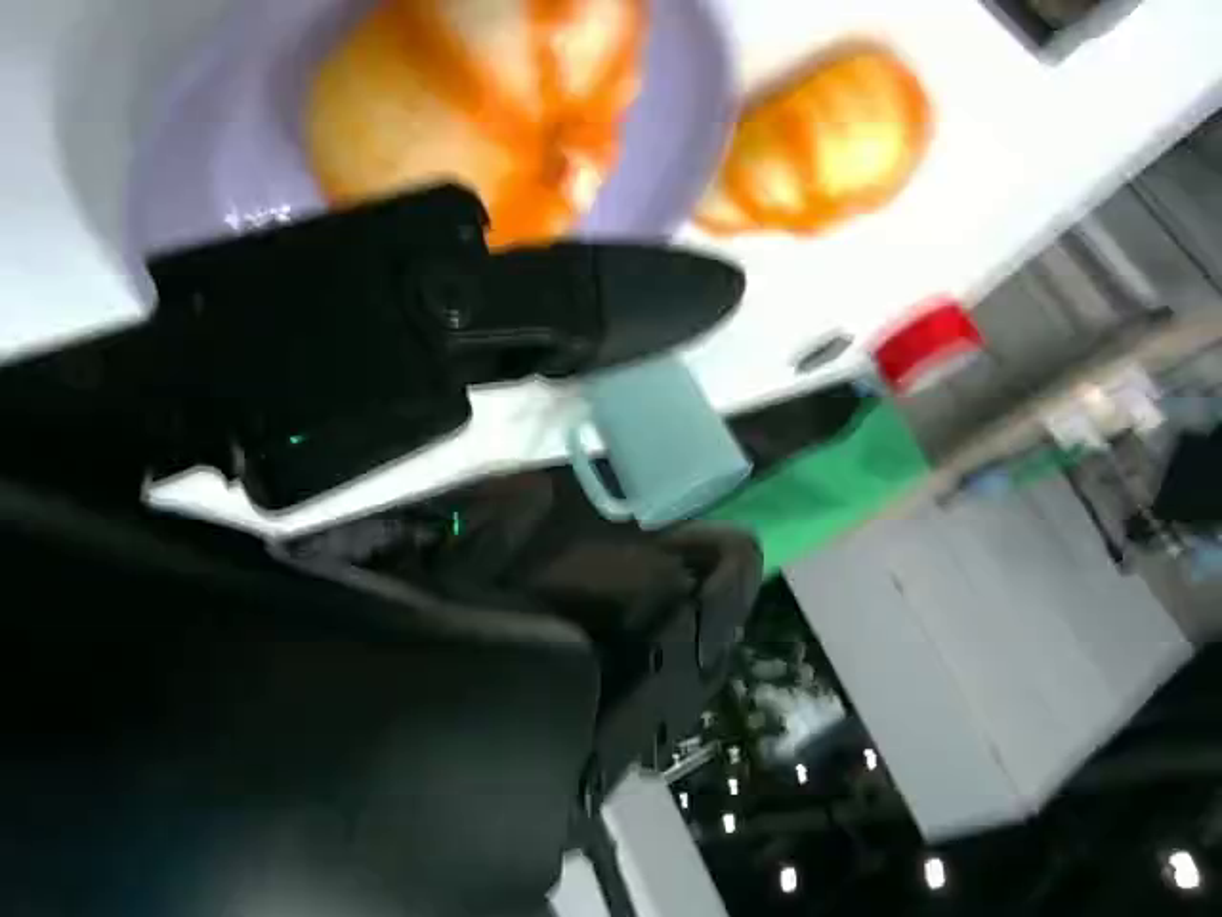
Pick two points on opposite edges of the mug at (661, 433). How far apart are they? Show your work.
Physical size: about 9.3 cm
Endpoints: (580, 486), (709, 404)
Size in pixels = sqrt((709 - 580)^2 + (486 - 404)^2) = 153 px
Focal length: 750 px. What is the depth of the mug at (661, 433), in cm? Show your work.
Distance from the camera = focal length * physical size / size in pixels = 750 * 9.3 / 153 = 45.6 cm
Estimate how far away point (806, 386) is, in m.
0.724
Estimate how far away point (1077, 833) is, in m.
3.678
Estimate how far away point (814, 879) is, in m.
4.313
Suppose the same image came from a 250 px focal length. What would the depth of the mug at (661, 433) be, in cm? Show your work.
Distance from the camera = focal length * physical size / size in pixels = 250 * 9.3 / 153 = 15.2 cm
